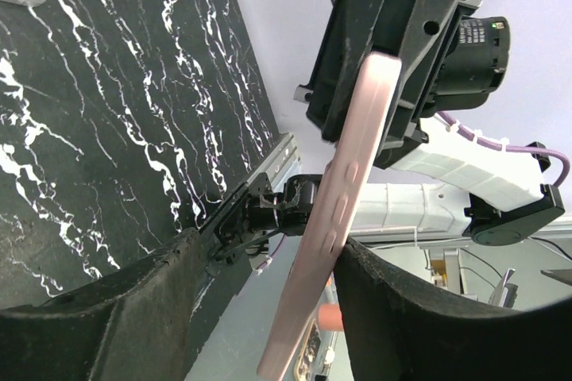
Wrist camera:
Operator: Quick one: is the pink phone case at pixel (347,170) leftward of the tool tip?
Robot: no
